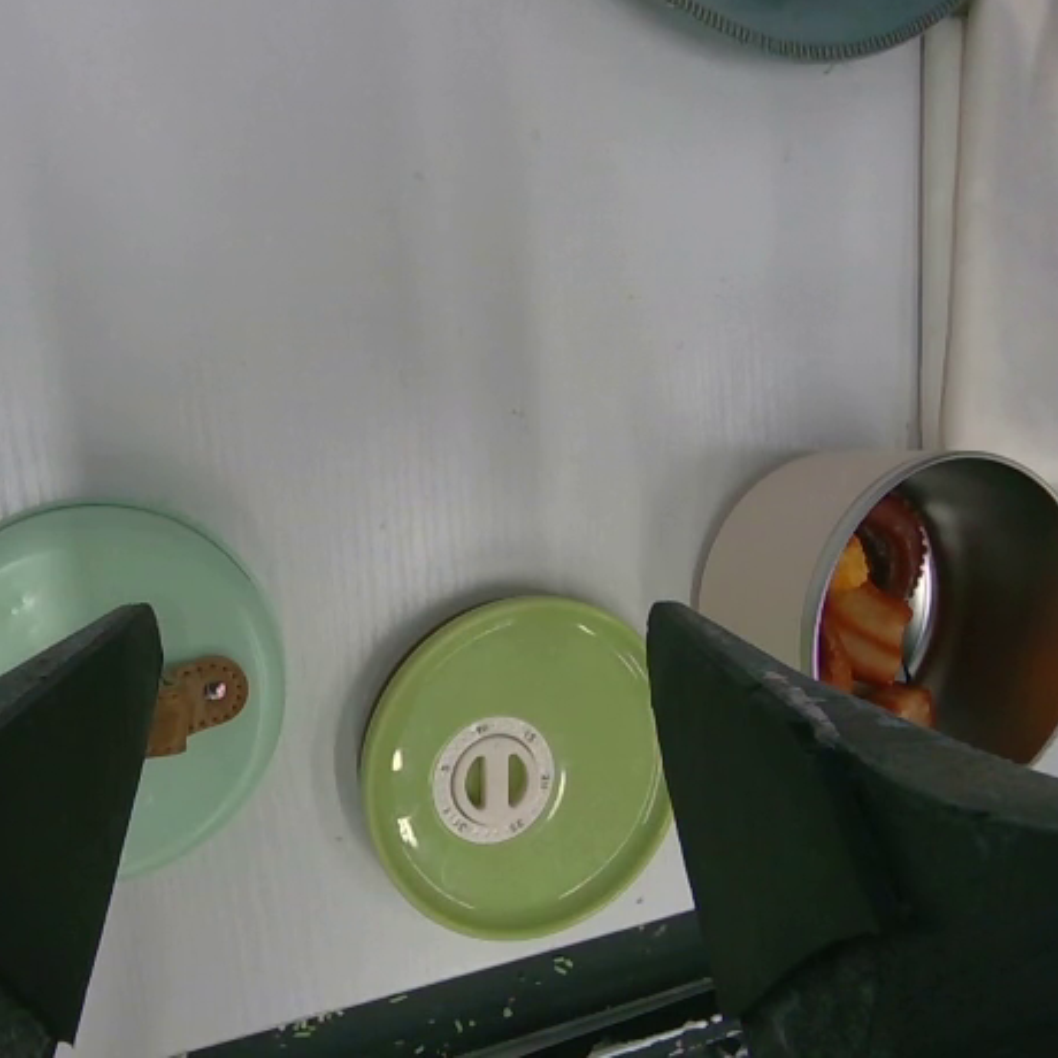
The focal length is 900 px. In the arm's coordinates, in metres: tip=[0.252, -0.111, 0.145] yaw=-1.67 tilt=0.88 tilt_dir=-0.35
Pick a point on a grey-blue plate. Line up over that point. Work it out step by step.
Grey-blue plate: at (854, 10)
Going straight down, the gripper lands at: (278, 551)
Offset right in the image ≈ 0.196 m
Offset up in the image ≈ 0.182 m
Image right, in the arm's axes = (cos(yaw), sin(yaw)) = (cos(-1.67), sin(-1.67)) = (-0.099, -0.995)
Image up, in the arm's axes = (-sin(yaw), cos(yaw)) = (0.995, -0.099)
Move = offset right * image right + offset up * image up = 0.196 * (-0.099, -0.995) + 0.182 * (0.995, -0.099) = (0.162, -0.213) m
Goal = tip + move = (0.252, -0.111) + (0.162, -0.213) = (0.414, -0.324) m
Distance to move = sqrt(0.162^2 + (-0.213)^2) = 0.268 m
Lined up before moving (within 0.02 m)? 0.268 >= 0.02, so no
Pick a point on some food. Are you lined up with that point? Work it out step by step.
Food: at (875, 576)
Going straight down, the gripper lands at: (278, 551)
Offset right in the image ≈ 0.217 m
Offset up in the image ≈ -0.015 m
Image right, in the arm's axes = (cos(yaw), sin(yaw)) = (cos(-1.67), sin(-1.67)) = (-0.099, -0.995)
Image up, in the arm's axes = (-sin(yaw), cos(yaw)) = (0.995, -0.099)
Move = offset right * image right + offset up * image up = 0.217 * (-0.099, -0.995) + (-0.015) * (0.995, -0.099) = (-0.036, -0.214) m
Goal = tip + move = (0.252, -0.111) + (-0.036, -0.214) = (0.216, -0.325) m
Distance to move = sqrt((-0.036)^2 + (-0.214)^2) = 0.217 m
Lined up (within 0.02 m)? 0.217 >= 0.02, so no
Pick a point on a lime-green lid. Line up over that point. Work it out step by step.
Lime-green lid: at (514, 769)
Going straight down, the gripper lands at: (278, 551)
Offset right in the image ≈ 0.076 m
Offset up in the image ≈ -0.073 m
Image right, in the arm's axes = (cos(yaw), sin(yaw)) = (cos(-1.67), sin(-1.67)) = (-0.099, -0.995)
Image up, in the arm's axes = (-sin(yaw), cos(yaw)) = (0.995, -0.099)
Move = offset right * image right + offset up * image up = 0.076 * (-0.099, -0.995) + (-0.073) * (0.995, -0.099) = (-0.080, -0.068) m
Goal = tip + move = (0.252, -0.111) + (-0.080, -0.068) = (0.172, -0.179) m
Distance to move = sqrt((-0.080)^2 + (-0.068)^2) = 0.105 m
Lined up before moving (within 0.02 m)? 0.105 >= 0.02, so no
